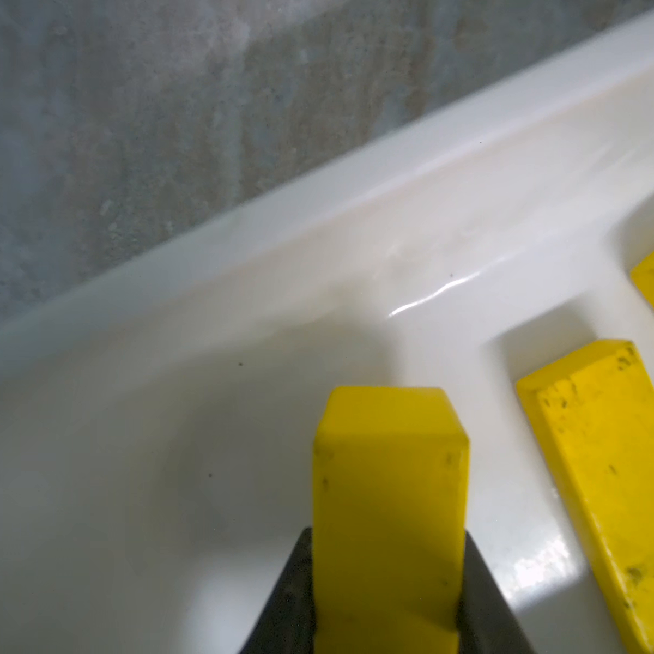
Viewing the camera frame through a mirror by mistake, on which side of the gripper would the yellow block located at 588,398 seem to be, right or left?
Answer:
Left.
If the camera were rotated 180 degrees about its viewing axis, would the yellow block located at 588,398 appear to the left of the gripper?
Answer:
Yes.
